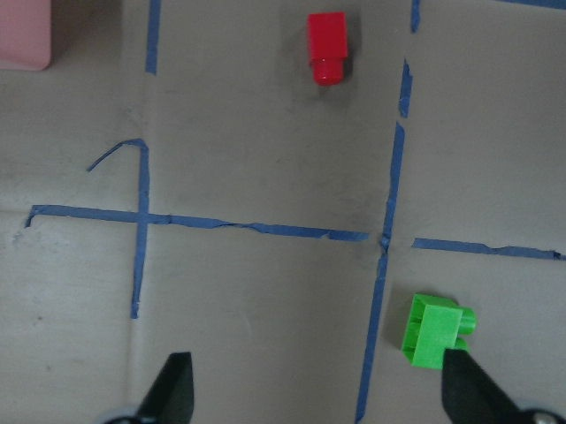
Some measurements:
measured fingertip distance to the red brick near 327,44 ... 27.7 cm.
the green brick near 434,332 lateral side relative to the gripper ... Right.
jaw tips to the green brick near 434,332 forward along the gripper's pointing direction ... 22.1 cm.
